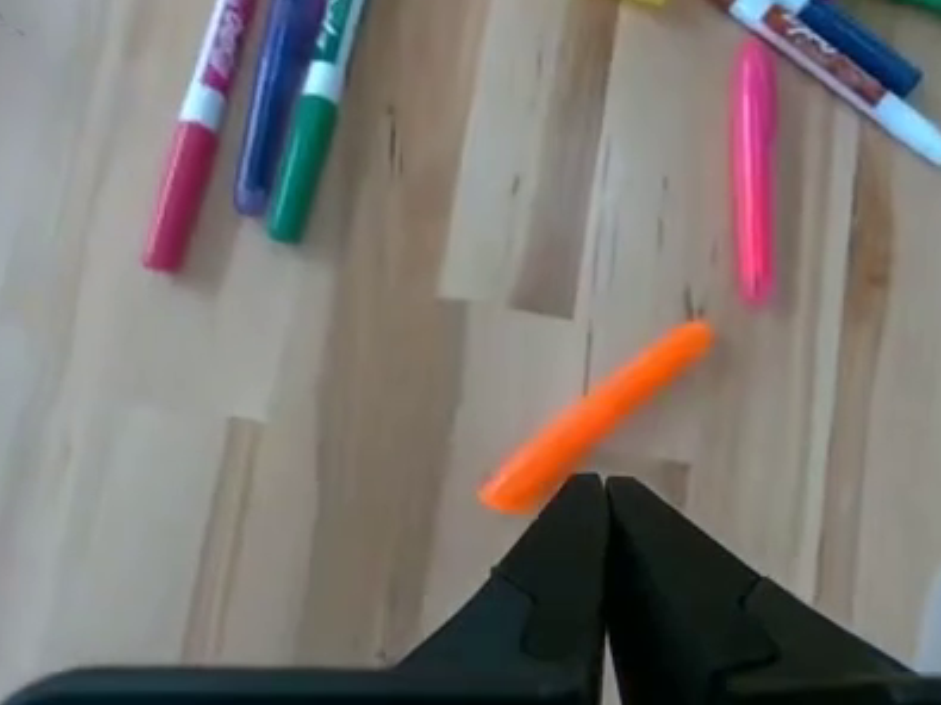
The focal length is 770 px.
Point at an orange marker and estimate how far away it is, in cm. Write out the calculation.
Pixel: (530, 475)
Endpoints: (492, 509), (702, 321)
Apparent size = sqrt((702 - 492)^2 + (509 - 321)^2) = 282 px
Real size: about 8.8 cm
Depth = focal length * real size / apparent size = 770 * 8.8 / 282 = 24.0 cm
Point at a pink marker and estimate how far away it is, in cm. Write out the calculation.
Pixel: (753, 129)
Endpoints: (753, 39), (753, 303)
Apparent size = 303 - 39 = 264 px
Real size: about 9.2 cm
Depth = focal length * real size / apparent size = 770 * 9.2 / 264 = 26.8 cm
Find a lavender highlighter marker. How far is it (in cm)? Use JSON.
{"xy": [296, 8], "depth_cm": 24.6}
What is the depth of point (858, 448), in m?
0.249
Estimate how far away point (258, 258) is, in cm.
24.2
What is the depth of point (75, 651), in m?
0.223
